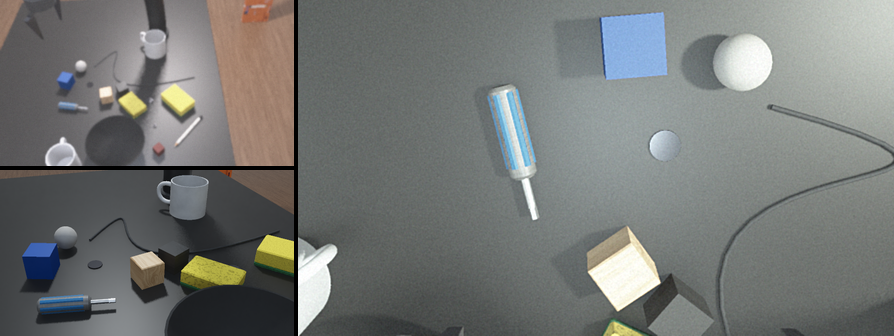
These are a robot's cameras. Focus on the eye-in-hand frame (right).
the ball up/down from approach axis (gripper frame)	up 5cm
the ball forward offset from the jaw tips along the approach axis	27cm
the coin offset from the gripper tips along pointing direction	31cm
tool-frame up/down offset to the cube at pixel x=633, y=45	up 6cm
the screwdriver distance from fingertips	29cm
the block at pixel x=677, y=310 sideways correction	right 6cm
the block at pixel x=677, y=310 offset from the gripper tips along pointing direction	27cm
